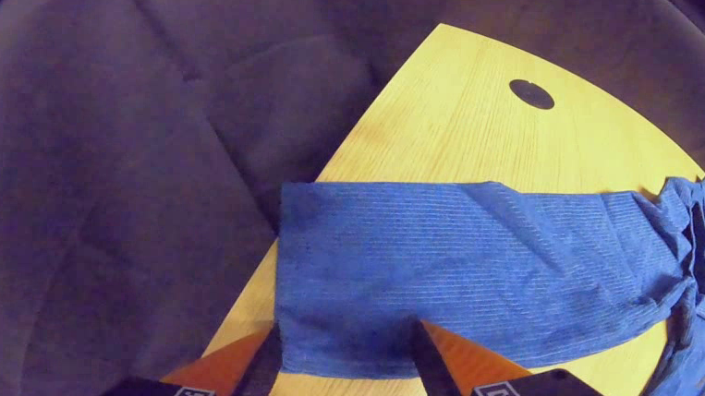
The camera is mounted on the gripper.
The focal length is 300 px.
In this picture, how far from the camera is the spot at column 420, row 247? Report lengths in metres. Just the number.
0.191
In terms of depth, which comes first from the camera: the spot at column 295, row 87 or the spot at column 485, row 297?
spot at column 485, row 297
please estimate depth for the spot at column 431, row 279
Report lengths in metres. Just the number.
0.177
Is the spot at column 534, row 44 less than 0.63m out from the lens? True or false?
true
What's the depth to the spot at column 358, row 267? Report lengths in metres. Just the number.
0.184
